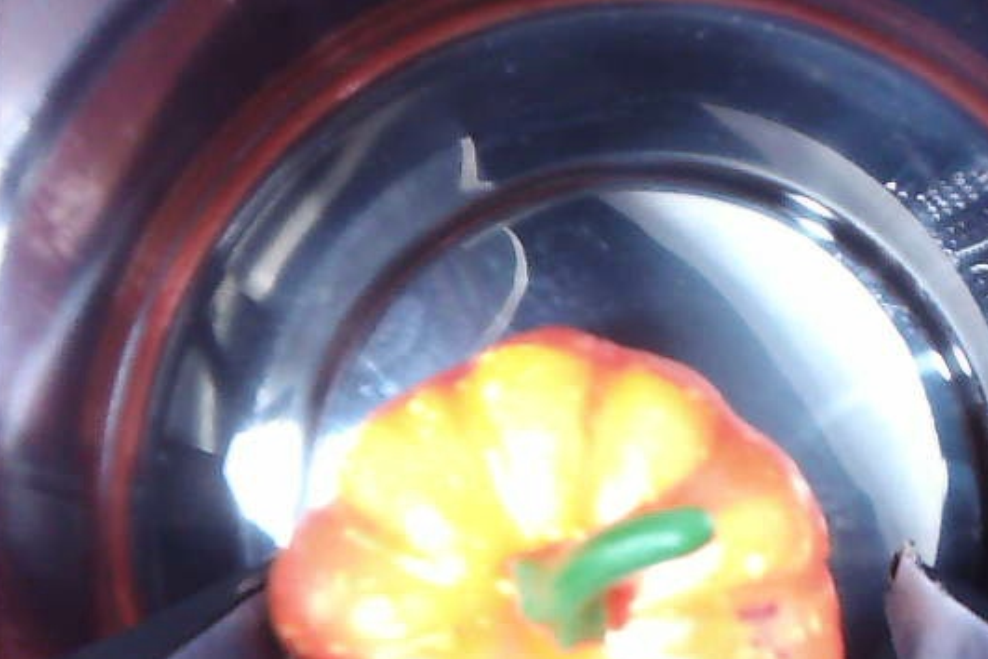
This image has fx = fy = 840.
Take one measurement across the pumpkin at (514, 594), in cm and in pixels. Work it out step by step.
True size: about 6.7 cm
Edges: (270, 594), (834, 594)
Apparent size = 834 - 270 = 564 px
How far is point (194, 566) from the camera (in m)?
0.143
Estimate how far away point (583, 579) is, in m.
0.085
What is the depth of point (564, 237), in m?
0.164
